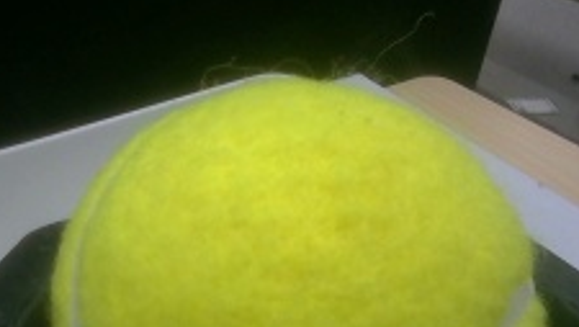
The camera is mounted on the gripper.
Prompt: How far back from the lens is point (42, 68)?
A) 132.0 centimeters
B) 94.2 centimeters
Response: B

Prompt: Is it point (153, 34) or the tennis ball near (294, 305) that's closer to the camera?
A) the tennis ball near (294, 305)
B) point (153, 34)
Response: A

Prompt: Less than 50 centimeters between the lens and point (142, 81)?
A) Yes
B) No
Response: B

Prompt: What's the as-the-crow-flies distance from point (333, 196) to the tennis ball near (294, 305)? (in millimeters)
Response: 13 millimeters

